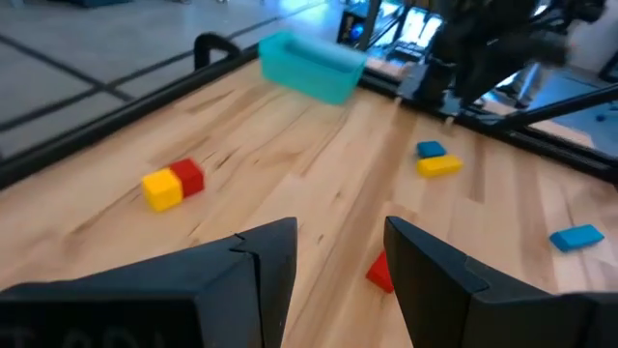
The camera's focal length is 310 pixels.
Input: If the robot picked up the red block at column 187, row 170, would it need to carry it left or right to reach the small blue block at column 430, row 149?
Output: right
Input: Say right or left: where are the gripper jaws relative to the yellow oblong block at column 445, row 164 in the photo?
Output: left
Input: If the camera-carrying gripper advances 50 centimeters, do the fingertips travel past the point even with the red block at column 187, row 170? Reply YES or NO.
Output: YES
